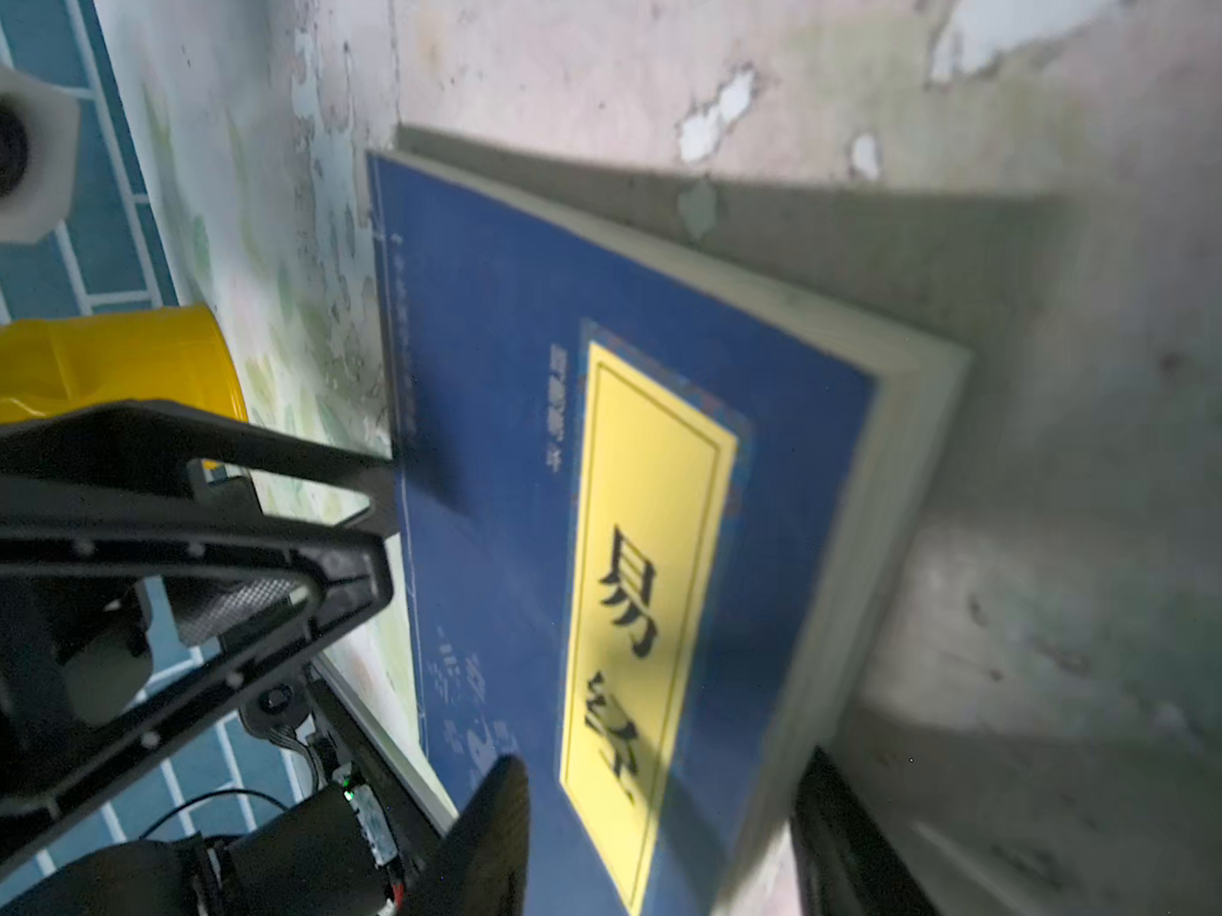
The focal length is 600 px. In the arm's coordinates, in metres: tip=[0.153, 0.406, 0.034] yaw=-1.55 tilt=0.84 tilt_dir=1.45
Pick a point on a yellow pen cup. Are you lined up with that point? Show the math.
Yellow pen cup: pixel (96, 372)
Going straight down, the gripper lands at: (643, 784)
Error right in the picture: about -0.341 m
Error up in the picture: about 0.006 m
Picture right, in the arm's axes = (cos(yaw), sin(yaw)) = (cos(-1.55), sin(-1.55)) = (0.021, -1.000)
Picture up, in the arm's axes = (-sin(yaw), cos(yaw)) = (1.000, 0.021)
Move = error right * picture right + error up * picture up = -0.341 * (0.021, -1.000) + 0.006 * (1.000, 0.021) = (-0.001, 0.341) m
Goal = tip + move = (0.153, 0.406) + (-0.001, 0.341) = (0.152, 0.747) m
Distance to move = sqrt((-0.001)^2 + 0.341^2) = 0.341 m
Lined up (within 0.02 m)? 0.341 >= 0.02, so no
